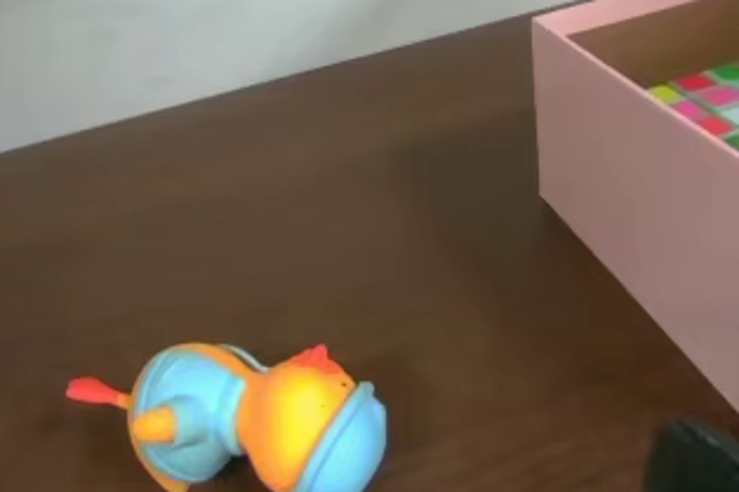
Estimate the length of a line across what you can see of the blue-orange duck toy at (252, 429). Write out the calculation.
True span: about 9.3 cm
Opposite edges: (130, 429), (384, 429)
Span in the image = 384 - 130 = 254 px
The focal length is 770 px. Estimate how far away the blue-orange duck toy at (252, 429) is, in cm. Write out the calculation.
Distance = focal length * true span / span in the image = 770 * 9.3 / 254 = 28.2 cm
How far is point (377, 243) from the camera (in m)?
0.410
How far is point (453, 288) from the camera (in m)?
0.367
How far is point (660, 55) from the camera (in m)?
0.375
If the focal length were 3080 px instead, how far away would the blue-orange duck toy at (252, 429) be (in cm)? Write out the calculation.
Distance = focal length * true span / span in the image = 3080 * 9.3 / 254 = 112.8 cm
